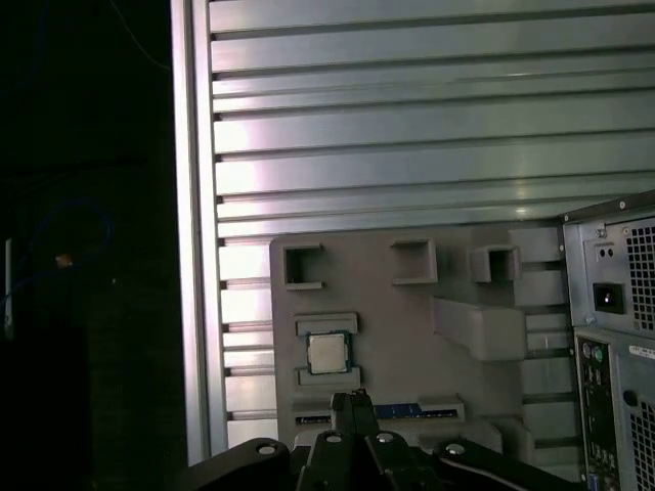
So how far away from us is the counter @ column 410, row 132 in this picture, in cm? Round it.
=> Around 38 cm.
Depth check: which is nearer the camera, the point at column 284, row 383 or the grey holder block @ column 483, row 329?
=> The grey holder block @ column 483, row 329.
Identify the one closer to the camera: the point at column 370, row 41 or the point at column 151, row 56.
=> The point at column 370, row 41.
